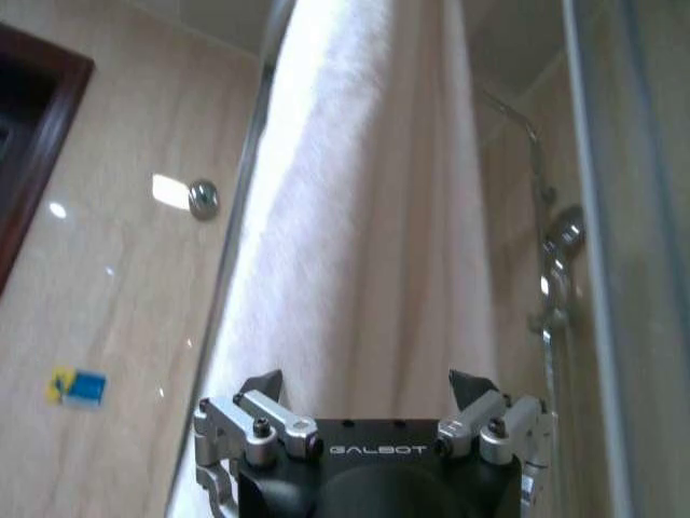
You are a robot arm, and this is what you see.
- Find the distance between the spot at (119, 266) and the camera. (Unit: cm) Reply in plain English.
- I'd say 97.0 cm.
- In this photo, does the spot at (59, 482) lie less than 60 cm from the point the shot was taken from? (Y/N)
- N
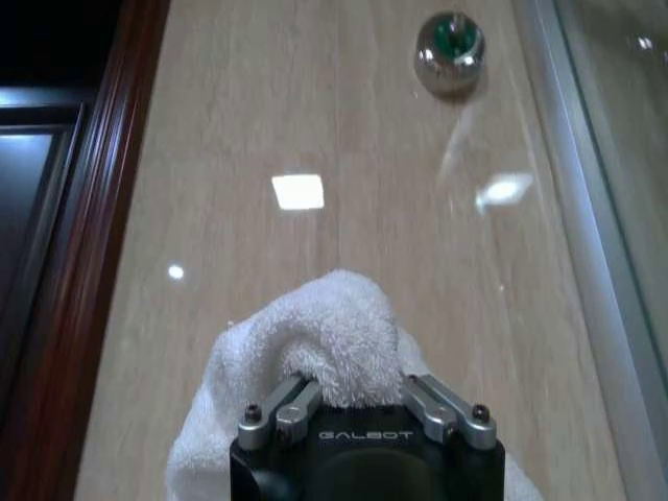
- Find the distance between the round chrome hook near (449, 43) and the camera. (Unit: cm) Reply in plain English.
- I'd say 42.7 cm.
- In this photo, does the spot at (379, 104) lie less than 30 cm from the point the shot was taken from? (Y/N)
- N
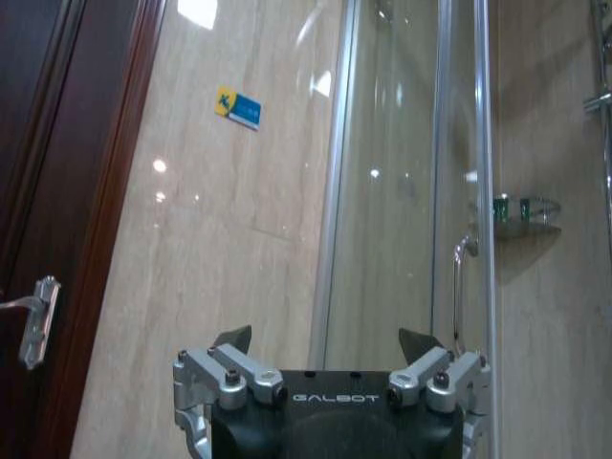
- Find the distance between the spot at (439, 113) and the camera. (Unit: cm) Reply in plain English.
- I'd say 63.0 cm.
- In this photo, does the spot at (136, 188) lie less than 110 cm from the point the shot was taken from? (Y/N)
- Y
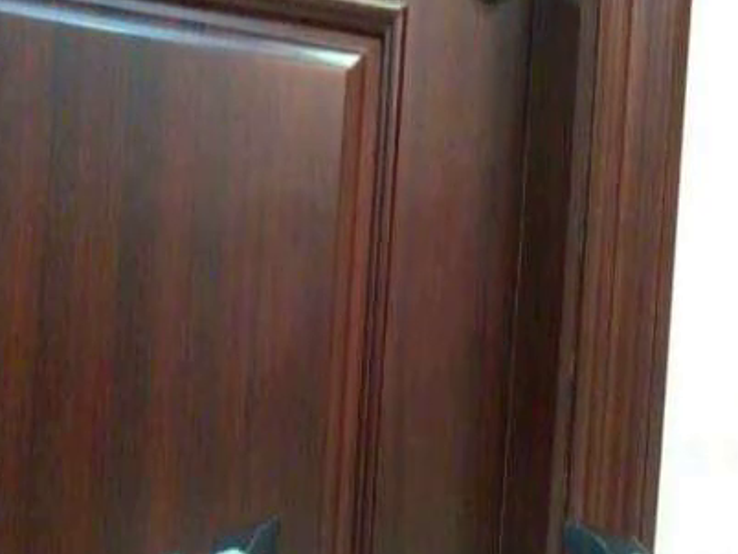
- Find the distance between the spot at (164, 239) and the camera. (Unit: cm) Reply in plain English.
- I'd say 50.4 cm.
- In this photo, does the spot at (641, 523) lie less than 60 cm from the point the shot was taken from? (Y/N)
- Y
